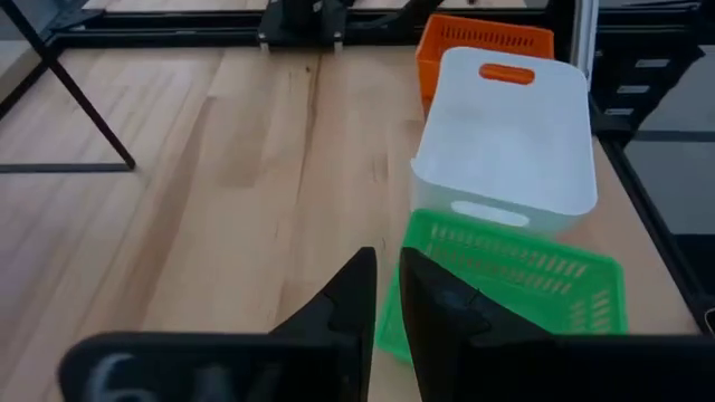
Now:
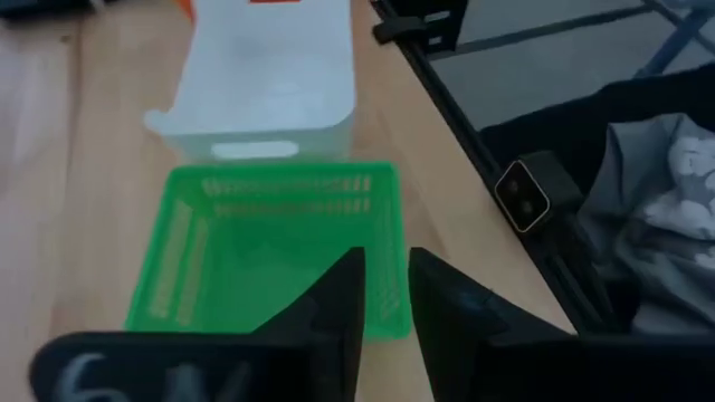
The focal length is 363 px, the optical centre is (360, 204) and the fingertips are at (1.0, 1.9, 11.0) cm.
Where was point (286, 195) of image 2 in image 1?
[494, 257]
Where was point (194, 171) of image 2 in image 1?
[432, 215]
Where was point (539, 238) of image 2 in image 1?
out of view
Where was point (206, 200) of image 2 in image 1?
[426, 240]
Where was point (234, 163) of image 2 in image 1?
[464, 218]
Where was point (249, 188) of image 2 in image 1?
[463, 239]
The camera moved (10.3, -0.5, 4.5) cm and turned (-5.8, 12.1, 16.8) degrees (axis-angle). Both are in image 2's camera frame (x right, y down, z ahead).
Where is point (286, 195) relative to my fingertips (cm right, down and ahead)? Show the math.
Same point in image 1: (494, 257)
Lens distortion: small
Corrected for the turn = (494, 257) rotated by (5.8, -12.1, -16.8) degrees = (416, 191)
Disparity in x = 416 - 286 = 130 px
Pixels from centre = 416 - 360 = 56 px
Depth = (focal length * move right - pixels from centre * move ahead) / disparity = (363 * 10.3 - 56 * 4.5) / 130 = (3738.9 - 252) / 130 = 3486.9 / 130 = 26.8 cm
Right of the camera = (x - centre x) * depth / focal length = (286 - 360) * 26.8 / 363 = -5.5 cm
Down from the camera = (y - centre y) * depth / focal length = (195 - 204) * 26.8 / 363 = -0.7 cm
Offset = (right, down, depth) - fingertips = (-5.5, -0.7, 26.8) - (1.0, 1.9, 11.0) = (-6.5, -2.6, 15.8) cm
Between the fingers? no
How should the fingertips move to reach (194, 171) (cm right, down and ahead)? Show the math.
Same point in image 1: (432, 215)
Lens distortion: small
Corrected for the turn = (432, 215) rotated by (5.8, -12.1, -16.8) degrees = (350, 169)
Disparity in x = 350 - 194 = 156 px
Pixels from centre = 350 - 360 = -10 px
Depth = (focal length * move right - pixels from centre * move ahead) / disparity = (363 * 10.3 - (-10) * 4.5) / 156 = (3738.9 - (-45)) / 156 = 3783.9 / 156 = 24.3 cm
Right of the camera = (x - centre x) * depth / focal length = (194 - 360) * 24.3 / 363 = -11.1 cm
Down from the camera = (y - centre y) * depth / focal length = (171 - 204) * 24.3 / 363 = -2.2 cm
Offset = (right, down, depth) - fingertips = (-11.1, -2.2, 24.3) - (1.0, 1.9, 11.0) = (-12.1, -4.1, 13.3) cm
Between the fingers? no
